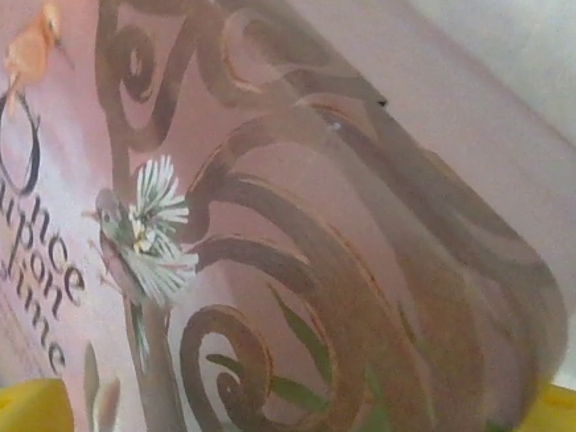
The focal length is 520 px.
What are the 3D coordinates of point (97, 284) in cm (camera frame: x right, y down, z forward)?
(-4.1, 1.5, 11.1)

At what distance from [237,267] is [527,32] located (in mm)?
95

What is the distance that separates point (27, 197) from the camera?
0.422 ft

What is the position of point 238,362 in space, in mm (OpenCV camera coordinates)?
(-8, 24, 84)

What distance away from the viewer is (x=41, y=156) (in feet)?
0.390

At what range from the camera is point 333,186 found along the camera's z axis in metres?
0.071

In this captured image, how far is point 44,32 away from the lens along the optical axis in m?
0.108

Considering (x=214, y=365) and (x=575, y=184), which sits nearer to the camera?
(x=214, y=365)

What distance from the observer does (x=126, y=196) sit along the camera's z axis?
0.097 metres

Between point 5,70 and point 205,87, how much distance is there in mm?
73

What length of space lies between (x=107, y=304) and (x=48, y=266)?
29 millimetres

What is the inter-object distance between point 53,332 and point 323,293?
0.300ft

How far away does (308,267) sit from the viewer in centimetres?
7.3

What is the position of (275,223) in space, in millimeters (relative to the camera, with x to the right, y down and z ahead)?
(-2, 1, 75)

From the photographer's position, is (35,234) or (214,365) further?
(35,234)

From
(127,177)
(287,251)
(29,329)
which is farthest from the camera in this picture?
(29,329)

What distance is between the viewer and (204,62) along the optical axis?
0.079 m

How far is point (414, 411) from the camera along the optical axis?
0.069 m

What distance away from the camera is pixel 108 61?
9.3 centimetres

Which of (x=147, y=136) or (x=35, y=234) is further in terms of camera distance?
(x=35, y=234)

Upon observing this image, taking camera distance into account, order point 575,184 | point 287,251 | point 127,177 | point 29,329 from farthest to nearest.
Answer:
point 29,329, point 575,184, point 127,177, point 287,251

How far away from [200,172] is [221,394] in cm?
3.8
